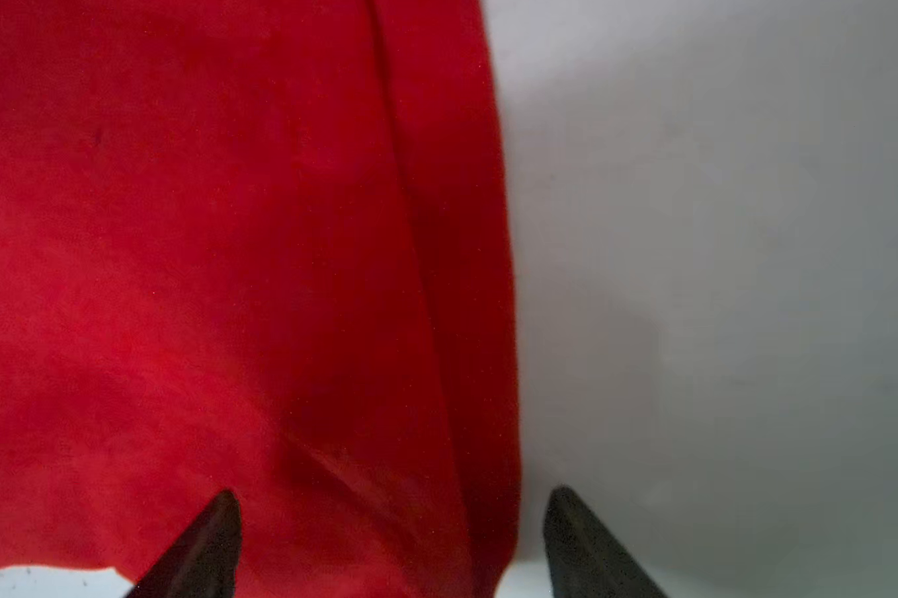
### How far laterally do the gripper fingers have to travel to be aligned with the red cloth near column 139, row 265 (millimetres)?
53 mm left

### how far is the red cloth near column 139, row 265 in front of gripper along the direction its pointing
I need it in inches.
approximately 0.9 in

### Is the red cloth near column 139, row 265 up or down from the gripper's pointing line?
up

